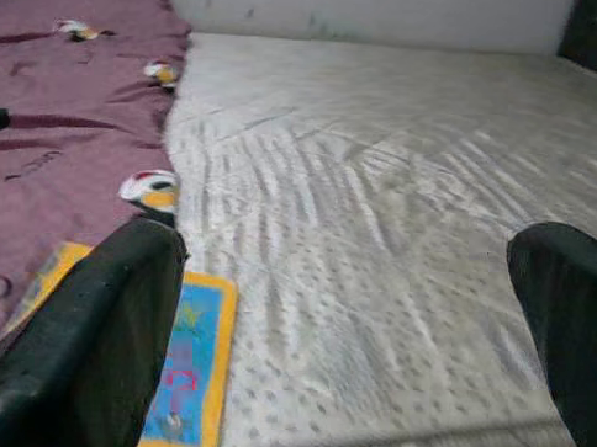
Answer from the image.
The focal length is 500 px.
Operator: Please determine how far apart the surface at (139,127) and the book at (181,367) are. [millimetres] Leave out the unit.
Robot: 449
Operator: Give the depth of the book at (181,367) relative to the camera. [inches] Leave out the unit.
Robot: 15.6
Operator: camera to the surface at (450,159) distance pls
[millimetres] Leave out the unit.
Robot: 824
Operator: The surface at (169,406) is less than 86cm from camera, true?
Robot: Yep.
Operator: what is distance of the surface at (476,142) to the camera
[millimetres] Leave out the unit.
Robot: 901
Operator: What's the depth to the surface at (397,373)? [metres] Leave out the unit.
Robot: 0.429
